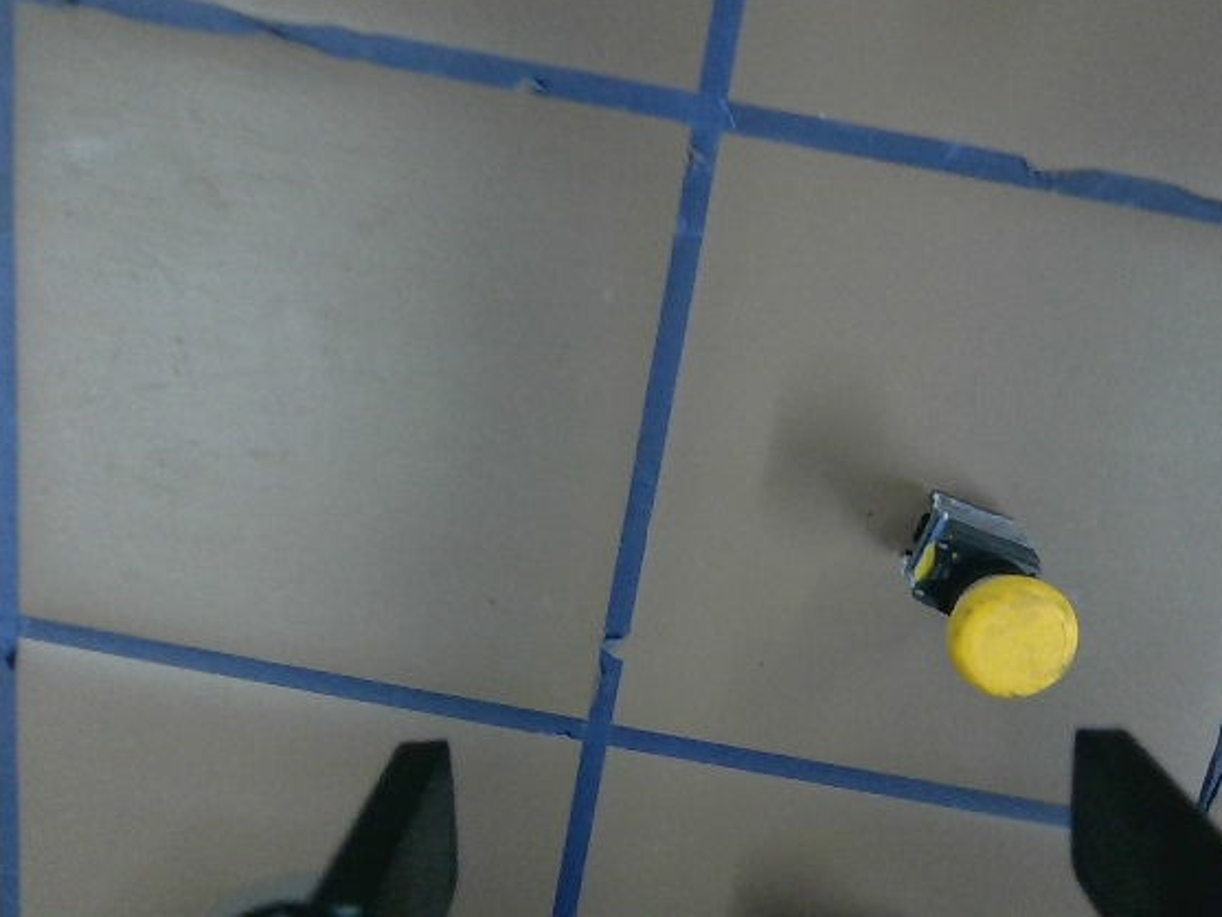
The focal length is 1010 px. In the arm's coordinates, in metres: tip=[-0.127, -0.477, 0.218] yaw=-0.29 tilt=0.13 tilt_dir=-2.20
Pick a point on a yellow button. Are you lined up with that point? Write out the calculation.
Yellow button: at (999, 626)
Going straight down, the gripper lands at: (739, 421)
Error right in the image ≈ 0.082 m
Error up in the image ≈ -0.052 m
Image right, in the arm's axes = (cos(yaw), sin(yaw)) = (cos(-0.29), sin(-0.29)) = (0.958, -0.286)
Image up, in the arm's axes = (-sin(yaw), cos(yaw)) = (0.286, 0.958)
Move = error right × image right + error up × image up = 0.082 × (0.958, -0.286) + (-0.052) × (0.286, 0.958) = (0.064, -0.073) m
Goal = tip + move = (-0.127, -0.477) + (0.064, -0.073) = (-0.063, -0.550) m
Length of the move = √(0.064² + (-0.073)²) = 0.097 m
Lined up (within 0.02 m)? 0.097 ≥ 0.02, so no
